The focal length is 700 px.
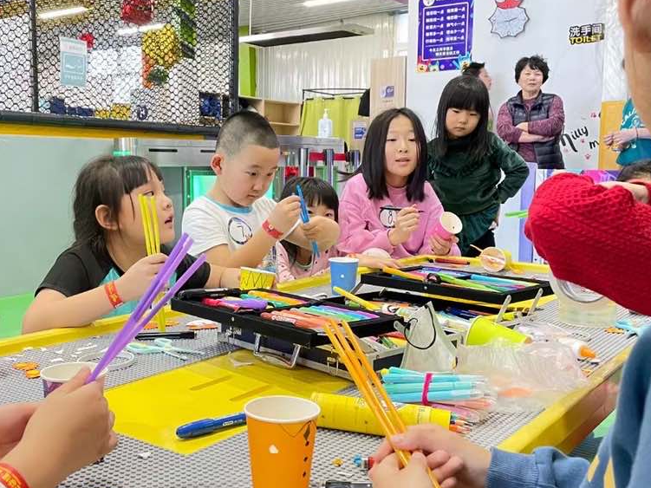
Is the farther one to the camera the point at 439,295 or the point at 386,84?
the point at 386,84

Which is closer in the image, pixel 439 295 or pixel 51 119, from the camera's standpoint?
pixel 439 295

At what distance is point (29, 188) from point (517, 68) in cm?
316

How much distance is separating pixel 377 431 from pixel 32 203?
1921 mm

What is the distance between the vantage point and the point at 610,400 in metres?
1.11

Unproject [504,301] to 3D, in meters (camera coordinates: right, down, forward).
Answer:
(0.35, 0.11, 1.44)

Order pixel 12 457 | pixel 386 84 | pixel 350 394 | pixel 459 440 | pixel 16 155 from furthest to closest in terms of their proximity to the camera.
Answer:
1. pixel 386 84
2. pixel 16 155
3. pixel 350 394
4. pixel 459 440
5. pixel 12 457

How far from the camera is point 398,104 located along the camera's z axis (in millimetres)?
5250

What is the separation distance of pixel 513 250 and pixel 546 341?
362 centimetres

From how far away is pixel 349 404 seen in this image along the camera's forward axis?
0.87 metres

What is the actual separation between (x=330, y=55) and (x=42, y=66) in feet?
27.0

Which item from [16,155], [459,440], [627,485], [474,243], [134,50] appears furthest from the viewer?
[474,243]

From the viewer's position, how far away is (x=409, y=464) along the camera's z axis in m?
0.71

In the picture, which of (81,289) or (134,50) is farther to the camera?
(134,50)

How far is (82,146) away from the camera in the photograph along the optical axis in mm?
2490

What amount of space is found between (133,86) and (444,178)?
142cm

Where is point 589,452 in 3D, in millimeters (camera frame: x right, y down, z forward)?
(477, 380, 1337)

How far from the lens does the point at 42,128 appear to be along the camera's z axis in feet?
7.69

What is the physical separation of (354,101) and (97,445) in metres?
8.84

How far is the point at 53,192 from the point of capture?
243 cm

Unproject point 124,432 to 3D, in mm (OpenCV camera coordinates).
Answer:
(-241, 226, 821)

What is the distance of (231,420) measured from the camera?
843 millimetres

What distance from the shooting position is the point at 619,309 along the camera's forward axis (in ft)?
4.95
